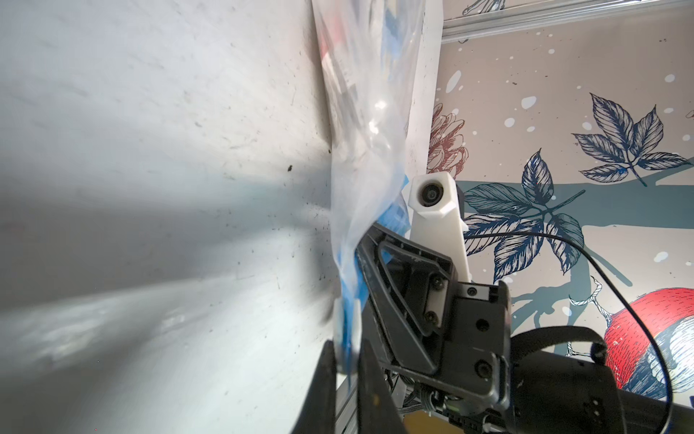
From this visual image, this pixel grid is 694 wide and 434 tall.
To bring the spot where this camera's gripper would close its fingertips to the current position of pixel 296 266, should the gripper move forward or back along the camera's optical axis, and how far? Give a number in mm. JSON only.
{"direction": "forward", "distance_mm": 56}

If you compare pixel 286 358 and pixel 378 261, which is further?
pixel 286 358

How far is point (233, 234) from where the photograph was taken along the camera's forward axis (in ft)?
0.343

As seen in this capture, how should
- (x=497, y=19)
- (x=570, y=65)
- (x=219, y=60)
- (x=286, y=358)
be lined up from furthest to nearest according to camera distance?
(x=497, y=19) > (x=570, y=65) > (x=286, y=358) > (x=219, y=60)

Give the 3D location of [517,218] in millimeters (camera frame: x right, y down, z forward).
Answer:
(441, 15, 623)

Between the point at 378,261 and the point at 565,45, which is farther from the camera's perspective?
the point at 565,45

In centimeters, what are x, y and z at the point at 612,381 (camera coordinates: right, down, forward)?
(16.6, 9.9, 15.1)

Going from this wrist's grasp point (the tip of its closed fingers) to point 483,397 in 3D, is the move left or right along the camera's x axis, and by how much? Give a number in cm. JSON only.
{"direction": "right", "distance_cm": 6.4}

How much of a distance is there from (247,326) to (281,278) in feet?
0.093

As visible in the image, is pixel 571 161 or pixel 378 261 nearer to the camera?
pixel 378 261

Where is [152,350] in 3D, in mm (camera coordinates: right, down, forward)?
(-64, 43, 81)

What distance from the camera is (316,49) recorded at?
0.445ft

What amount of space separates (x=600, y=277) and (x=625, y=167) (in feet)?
0.770

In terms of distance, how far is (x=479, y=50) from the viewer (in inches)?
27.83

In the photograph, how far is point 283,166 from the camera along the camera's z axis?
4.95 inches

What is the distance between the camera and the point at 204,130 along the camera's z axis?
8.5 centimetres

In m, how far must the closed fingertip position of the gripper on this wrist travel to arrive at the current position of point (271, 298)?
0.055

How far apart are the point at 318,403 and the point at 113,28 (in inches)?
4.10

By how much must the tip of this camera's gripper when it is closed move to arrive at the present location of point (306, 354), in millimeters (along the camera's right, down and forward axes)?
(-28, 45, 80)

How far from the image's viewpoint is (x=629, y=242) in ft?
1.727

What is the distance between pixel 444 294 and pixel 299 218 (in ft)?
0.317

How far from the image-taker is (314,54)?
13.5 cm

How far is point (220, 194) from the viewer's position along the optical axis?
9.5 cm

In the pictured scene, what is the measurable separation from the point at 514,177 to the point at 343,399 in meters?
0.640

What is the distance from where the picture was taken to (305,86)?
132mm

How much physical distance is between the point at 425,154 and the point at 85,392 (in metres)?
0.649

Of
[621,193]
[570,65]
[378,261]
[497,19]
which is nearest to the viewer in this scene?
[378,261]
